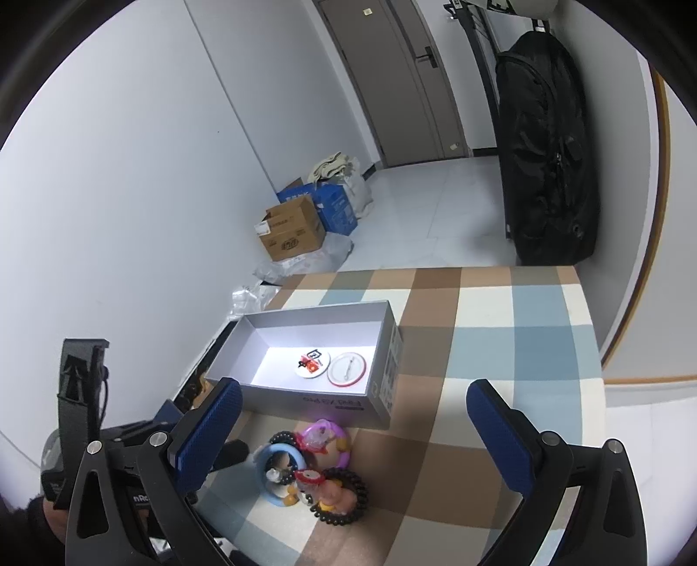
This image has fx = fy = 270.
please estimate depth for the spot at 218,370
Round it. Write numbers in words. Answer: ten inches
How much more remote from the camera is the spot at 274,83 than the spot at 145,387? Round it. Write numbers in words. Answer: seventeen inches
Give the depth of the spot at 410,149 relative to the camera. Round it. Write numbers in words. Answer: eighty-five inches
